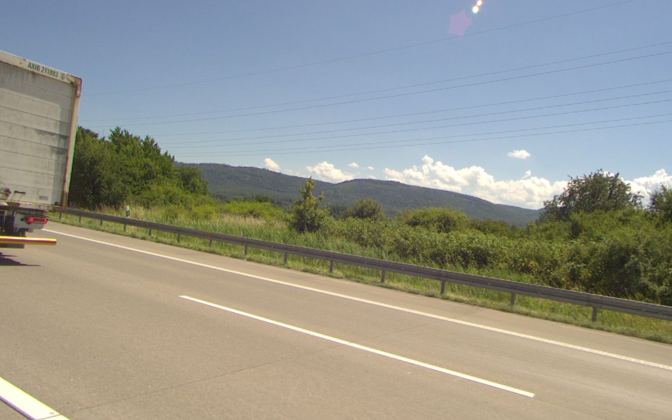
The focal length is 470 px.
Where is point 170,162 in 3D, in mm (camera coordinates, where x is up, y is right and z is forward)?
(5294, -19245, 55740)

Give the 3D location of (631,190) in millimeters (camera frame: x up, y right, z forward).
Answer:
(2277, 36076, 55216)

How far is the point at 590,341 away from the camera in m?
8.78

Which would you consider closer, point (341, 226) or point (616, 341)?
point (616, 341)

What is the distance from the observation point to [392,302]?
10837 millimetres

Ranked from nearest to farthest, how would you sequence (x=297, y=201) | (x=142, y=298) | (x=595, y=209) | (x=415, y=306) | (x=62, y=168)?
(x=142, y=298) → (x=62, y=168) → (x=415, y=306) → (x=297, y=201) → (x=595, y=209)

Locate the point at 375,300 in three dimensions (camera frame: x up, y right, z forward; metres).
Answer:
(-2.05, 0.93, 10.85)

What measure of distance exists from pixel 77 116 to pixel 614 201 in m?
59.6

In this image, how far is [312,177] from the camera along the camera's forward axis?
2777 cm

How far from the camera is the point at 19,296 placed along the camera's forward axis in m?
6.82

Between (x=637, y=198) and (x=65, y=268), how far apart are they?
6108 centimetres

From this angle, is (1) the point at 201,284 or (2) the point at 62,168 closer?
(2) the point at 62,168

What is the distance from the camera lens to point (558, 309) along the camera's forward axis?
1379cm

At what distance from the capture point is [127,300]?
7.42m

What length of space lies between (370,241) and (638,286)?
1201cm

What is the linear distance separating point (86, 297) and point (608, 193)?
198ft

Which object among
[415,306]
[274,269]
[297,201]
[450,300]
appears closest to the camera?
[415,306]

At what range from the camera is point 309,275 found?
14645mm

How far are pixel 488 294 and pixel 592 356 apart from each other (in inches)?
315

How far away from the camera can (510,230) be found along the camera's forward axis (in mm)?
53804

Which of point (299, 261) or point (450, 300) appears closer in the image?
point (450, 300)

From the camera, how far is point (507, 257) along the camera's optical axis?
63.8 feet

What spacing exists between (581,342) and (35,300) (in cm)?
911
